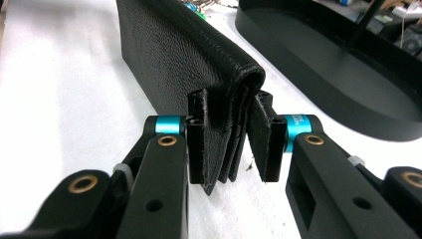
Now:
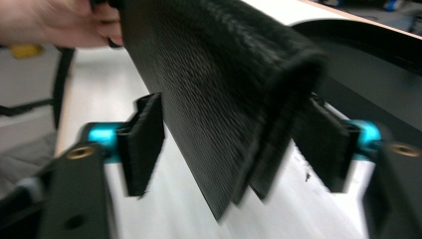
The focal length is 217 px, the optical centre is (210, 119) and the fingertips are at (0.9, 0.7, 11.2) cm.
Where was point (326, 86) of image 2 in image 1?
[275, 48]
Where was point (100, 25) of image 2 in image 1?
out of view
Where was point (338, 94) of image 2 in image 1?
[284, 56]
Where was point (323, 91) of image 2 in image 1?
[273, 53]
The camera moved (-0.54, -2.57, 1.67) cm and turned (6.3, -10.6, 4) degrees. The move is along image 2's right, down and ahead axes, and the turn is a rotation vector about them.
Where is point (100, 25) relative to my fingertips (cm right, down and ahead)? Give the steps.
Match in image 1: out of view, so can't triangulate
Depth by eye ≈ 25.0 cm
Right of the camera ≈ -12.9 cm
Down from the camera ≈ -10.9 cm
Offset = (right, down, depth) - fingertips = (-12.9, -10.9, 25.0) - (0.9, 0.7, 11.2) = (-13.8, -11.6, 13.8) cm
Would closing now pinch that exact spot? no
